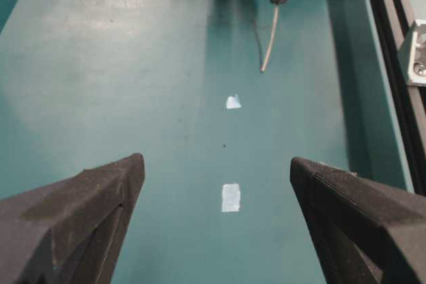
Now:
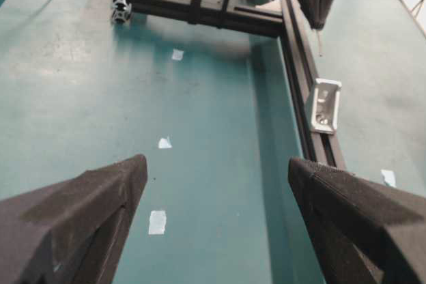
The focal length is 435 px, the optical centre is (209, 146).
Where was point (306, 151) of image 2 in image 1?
[400, 110]
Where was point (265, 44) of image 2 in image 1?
out of view
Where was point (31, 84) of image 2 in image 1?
[84, 40]
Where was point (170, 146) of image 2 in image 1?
[239, 106]
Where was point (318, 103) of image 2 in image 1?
[416, 49]
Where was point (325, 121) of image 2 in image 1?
[424, 71]
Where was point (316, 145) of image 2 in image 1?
[414, 101]
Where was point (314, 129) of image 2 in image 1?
[411, 82]
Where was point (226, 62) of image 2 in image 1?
out of view
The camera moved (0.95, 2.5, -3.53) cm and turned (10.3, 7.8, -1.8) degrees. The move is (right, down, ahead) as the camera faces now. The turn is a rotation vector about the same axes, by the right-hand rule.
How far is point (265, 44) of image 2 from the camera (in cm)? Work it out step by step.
Match in image 1: out of view, so can't triangulate
Estimated depth ≈ 45.9 cm
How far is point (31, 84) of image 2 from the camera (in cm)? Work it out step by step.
Match in image 1: (84, 40)
Lens distortion: small
With the camera's turn undone = (84, 40) rotated by (-10.3, -7.8, 1.8) degrees = (24, 112)
Parallax in y = 112 - 84 = 28 px
Pixels from centre = 112 - 146 = -34 px
Depth = (focal length * move down - pixels from centre * move ahead) / parallax = (435 * 2.5 - (-34) * (-3.53)) / 28 = (1087.5 - 120.02) / 28 = 967.48 / 28 = 34.6 cm
